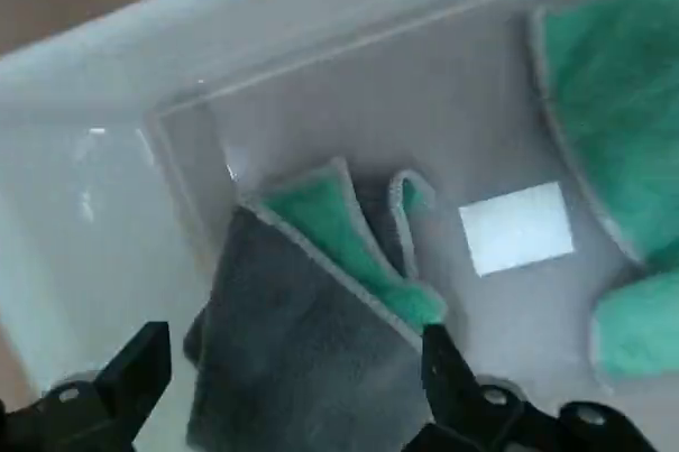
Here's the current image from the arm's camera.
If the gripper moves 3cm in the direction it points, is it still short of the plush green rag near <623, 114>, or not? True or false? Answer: True
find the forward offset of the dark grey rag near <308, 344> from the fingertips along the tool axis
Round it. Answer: 1cm
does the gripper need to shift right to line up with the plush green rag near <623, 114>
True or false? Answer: True
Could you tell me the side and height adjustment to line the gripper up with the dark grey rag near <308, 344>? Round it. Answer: 0cm right, 1cm down
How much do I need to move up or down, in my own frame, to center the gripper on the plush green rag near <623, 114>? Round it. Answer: 8cm up
